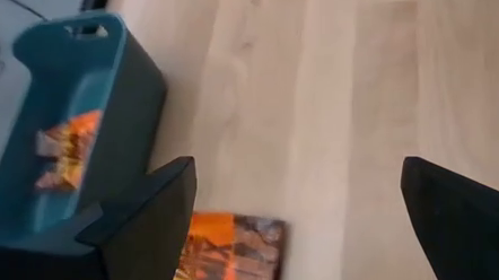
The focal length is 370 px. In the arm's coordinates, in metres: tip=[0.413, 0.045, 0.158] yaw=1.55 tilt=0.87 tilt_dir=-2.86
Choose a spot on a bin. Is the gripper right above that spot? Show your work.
Bin: pixel (140, 94)
Where the gripper would land: (361, 245)
Offset right in the image ≈ -0.164 m
Offset up in the image ≈ 0.124 m
Image right, in the arm's axes = (cos(yaw), sin(yaw)) = (cos(1.55), sin(1.55)) = (0.021, 1.000)
Image up, in the arm's axes = (-sin(yaw), cos(yaw)) = (-1.000, 0.021)
Move = offset right * image right + offset up * image up = -0.164 * (0.021, 1.000) + 0.124 * (-1.000, 0.021) = (-0.127, -0.161) m
New position = tip + move = (0.413, 0.045) + (-0.127, -0.161) = (0.286, -0.116) m
Length of the move = sqrt((-0.127)^2 + (-0.161)^2) = 0.205 m
Lined up (within 0.02 m)? 0.205 >= 0.02, so no
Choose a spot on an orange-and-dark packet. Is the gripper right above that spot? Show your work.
Orange-and-dark packet: pixel (222, 260)
Where the gripper would land: (361, 245)
Offset right in the image ≈ -0.097 m
Offset up in the image ≈ -0.007 m
Image right, in the arm's axes = (cos(yaw), sin(yaw)) = (cos(1.55), sin(1.55)) = (0.021, 1.000)
Image up, in the arm's axes = (-sin(yaw), cos(yaw)) = (-1.000, 0.021)
Move = offset right * image right + offset up * image up = -0.097 * (0.021, 1.000) + (-0.007) * (-1.000, 0.021) = (0.005, -0.097) m
New position = tip + move = (0.413, 0.045) + (0.005, -0.097) = (0.418, -0.052) m
Length of the move = sqrt(0.005^2 + (-0.097)^2) = 0.097 m
Lined up (within 0.02 m)? 0.097 >= 0.02, so no
